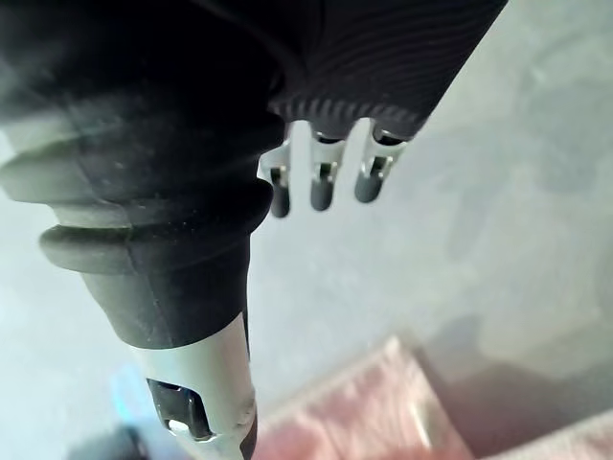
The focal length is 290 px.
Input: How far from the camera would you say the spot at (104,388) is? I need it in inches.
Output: 10.4in
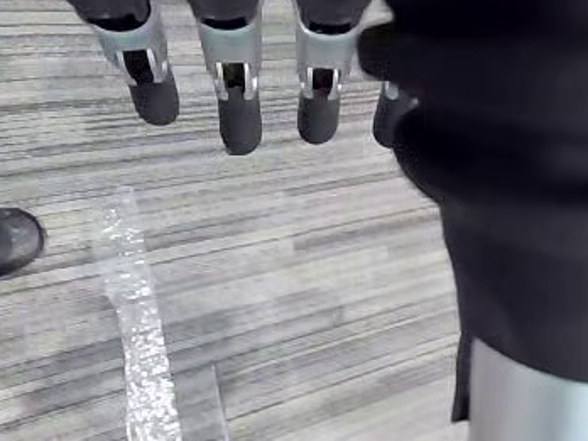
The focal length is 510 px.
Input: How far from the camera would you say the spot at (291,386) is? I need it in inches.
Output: 25.3in
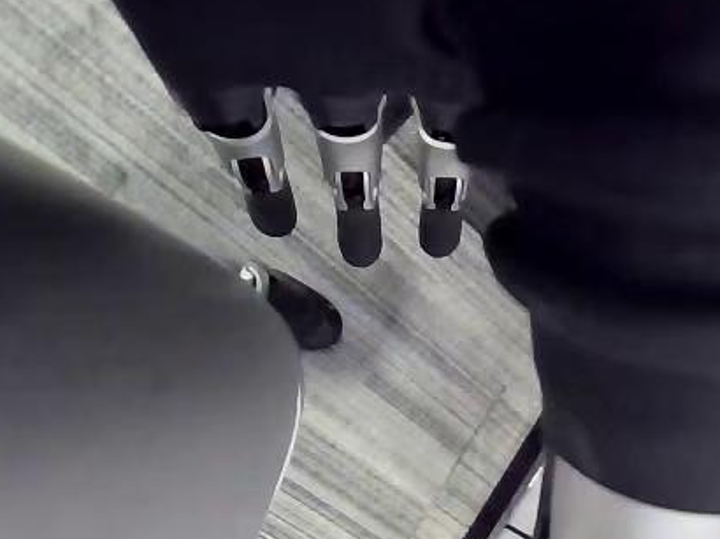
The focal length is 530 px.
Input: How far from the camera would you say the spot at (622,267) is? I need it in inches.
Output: 2.3in
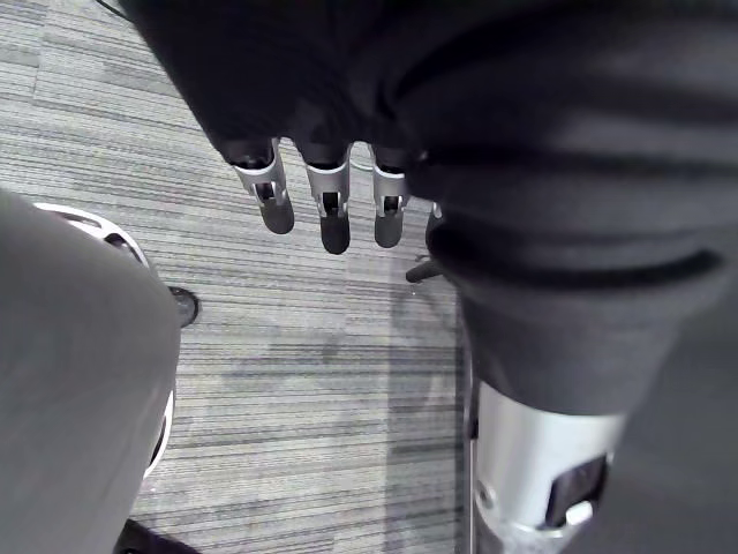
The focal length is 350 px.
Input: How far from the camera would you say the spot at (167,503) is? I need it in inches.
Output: 22.0in
